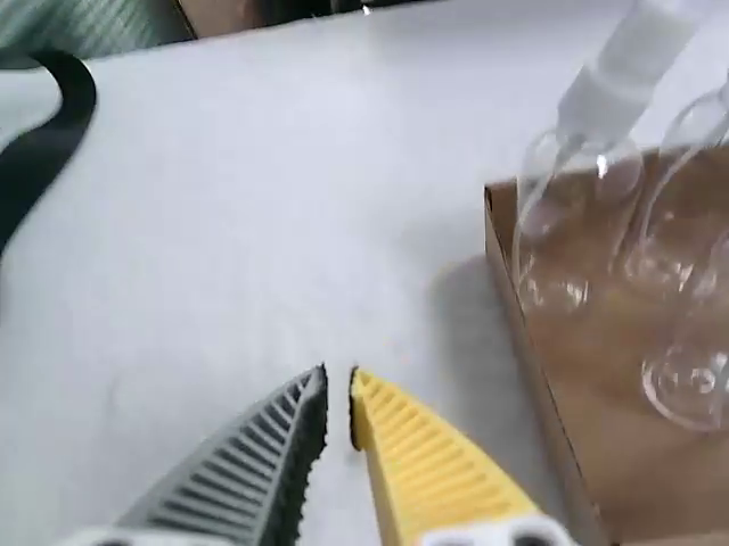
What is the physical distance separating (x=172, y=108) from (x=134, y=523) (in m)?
0.39

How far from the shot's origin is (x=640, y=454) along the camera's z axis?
0.674 ft

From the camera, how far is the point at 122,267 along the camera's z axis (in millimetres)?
318

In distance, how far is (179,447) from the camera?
0.24 meters

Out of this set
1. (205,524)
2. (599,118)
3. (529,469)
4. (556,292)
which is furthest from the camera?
(556,292)

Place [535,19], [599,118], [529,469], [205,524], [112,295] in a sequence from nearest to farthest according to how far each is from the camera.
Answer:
[205,524] < [599,118] < [529,469] < [112,295] < [535,19]

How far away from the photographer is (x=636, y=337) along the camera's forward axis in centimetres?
23.3

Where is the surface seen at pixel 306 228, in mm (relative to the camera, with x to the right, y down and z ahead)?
(-35, -27, 311)

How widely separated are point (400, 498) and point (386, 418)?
0.075 ft

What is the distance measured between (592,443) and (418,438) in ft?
0.47

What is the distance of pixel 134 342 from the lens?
284 millimetres

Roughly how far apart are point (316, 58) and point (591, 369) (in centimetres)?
31.9

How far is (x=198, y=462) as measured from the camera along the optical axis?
9.0cm

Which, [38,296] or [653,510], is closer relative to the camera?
[653,510]

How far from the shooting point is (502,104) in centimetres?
34.3

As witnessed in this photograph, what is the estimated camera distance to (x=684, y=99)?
12.42 inches

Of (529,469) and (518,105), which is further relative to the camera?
(518,105)

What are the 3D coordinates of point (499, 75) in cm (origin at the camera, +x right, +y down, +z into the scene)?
(9.4, -13.8, 36.1)

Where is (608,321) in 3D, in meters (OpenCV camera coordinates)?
(0.113, 0.022, 0.239)

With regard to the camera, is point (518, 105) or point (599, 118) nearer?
point (599, 118)

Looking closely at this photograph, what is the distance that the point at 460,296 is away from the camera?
0.26 m

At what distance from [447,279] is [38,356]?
0.23 meters

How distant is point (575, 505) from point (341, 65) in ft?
1.12
